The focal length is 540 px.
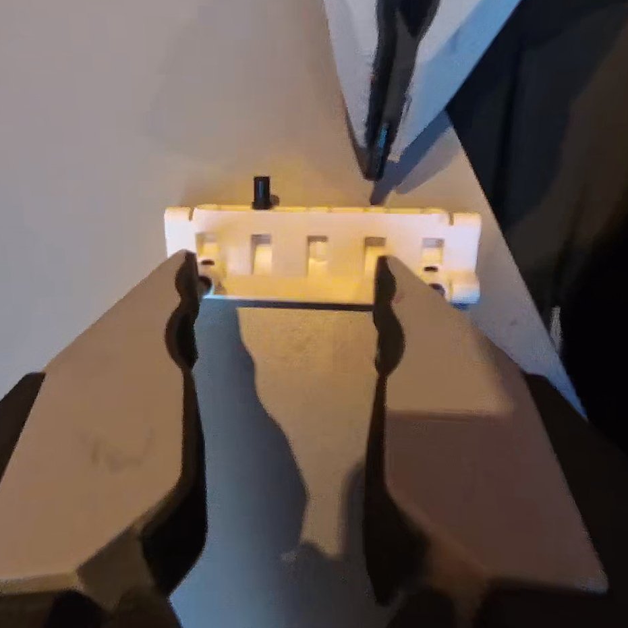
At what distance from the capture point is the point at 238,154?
0.167m

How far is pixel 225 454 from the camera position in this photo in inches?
6.17

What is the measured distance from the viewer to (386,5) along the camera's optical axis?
12.8cm

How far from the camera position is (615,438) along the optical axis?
0.687 ft

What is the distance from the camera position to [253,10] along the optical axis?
0.172 meters

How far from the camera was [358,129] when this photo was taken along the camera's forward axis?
144 mm

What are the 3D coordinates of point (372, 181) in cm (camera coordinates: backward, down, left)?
(-15.1, -3.7, -1.6)

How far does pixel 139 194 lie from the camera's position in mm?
167

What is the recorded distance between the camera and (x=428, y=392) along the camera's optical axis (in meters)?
0.089

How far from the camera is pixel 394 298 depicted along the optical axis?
113mm
